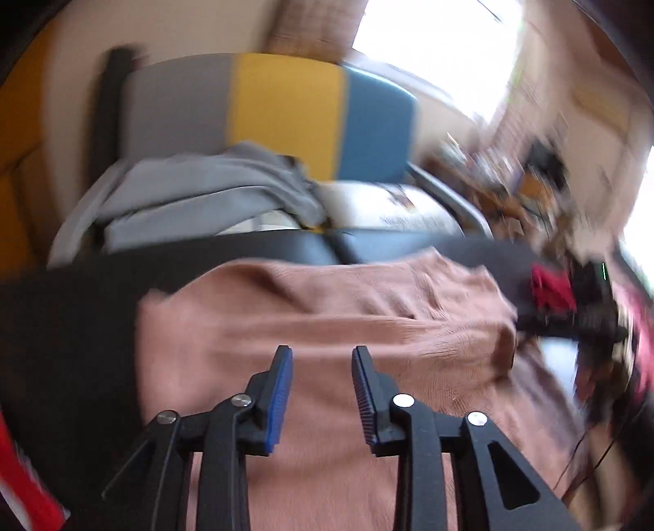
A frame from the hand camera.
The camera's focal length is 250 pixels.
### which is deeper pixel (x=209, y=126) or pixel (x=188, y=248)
Pixel (x=209, y=126)

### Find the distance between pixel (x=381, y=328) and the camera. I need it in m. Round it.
0.23 meters

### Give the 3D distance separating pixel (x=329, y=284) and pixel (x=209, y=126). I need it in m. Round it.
0.72 meters

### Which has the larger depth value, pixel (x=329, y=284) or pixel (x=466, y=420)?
Pixel (x=329, y=284)

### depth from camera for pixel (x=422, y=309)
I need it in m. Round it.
0.27 meters

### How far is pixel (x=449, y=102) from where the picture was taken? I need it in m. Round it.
1.09 meters

